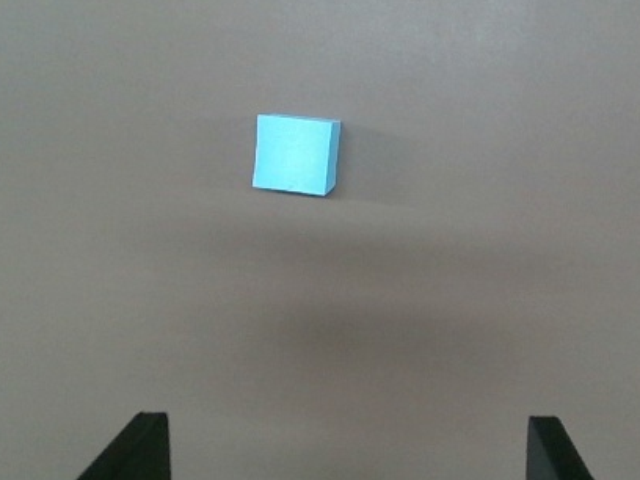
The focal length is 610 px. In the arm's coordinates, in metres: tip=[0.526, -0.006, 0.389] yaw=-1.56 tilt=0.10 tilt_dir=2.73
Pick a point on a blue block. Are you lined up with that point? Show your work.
Blue block: at (295, 145)
Going straight down, the gripper lands at: (396, 187)
Offset right in the image ≈ -0.084 m
Offset up in the image ≈ 0.044 m
Image right, in the arm's axes = (cos(yaw), sin(yaw)) = (cos(-1.56), sin(-1.56)) = (0.011, -1.000)
Image up, in the arm's axes = (-sin(yaw), cos(yaw)) = (1.000, 0.011)
Move = offset right · image right + offset up · image up = -0.084 · (0.011, -1.000) + 0.044 · (1.000, 0.011) = (0.043, 0.084) m
Target = tip + move = (0.526, -0.006) + (0.043, 0.084) = (0.569, 0.078) m
Length of the move = √(0.043² + 0.084²) = 0.094 m
Lined up (within 0.02 m)? 0.094 ≥ 0.02, so no
